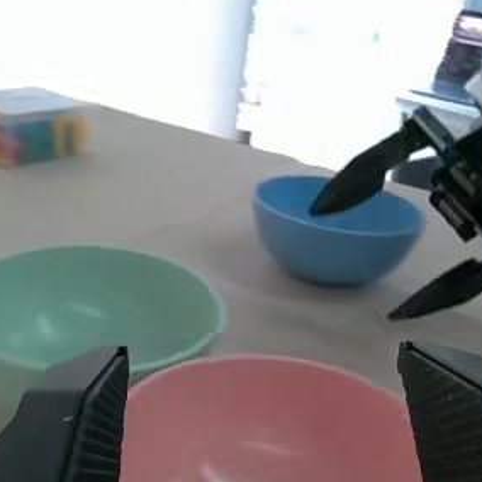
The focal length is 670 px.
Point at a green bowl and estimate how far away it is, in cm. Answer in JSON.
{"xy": [33, 309], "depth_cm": 39.3}
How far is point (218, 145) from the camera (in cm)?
85.6
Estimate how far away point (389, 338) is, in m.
0.431
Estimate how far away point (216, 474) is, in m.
0.299
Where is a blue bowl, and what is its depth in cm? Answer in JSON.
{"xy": [347, 236], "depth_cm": 46.3}
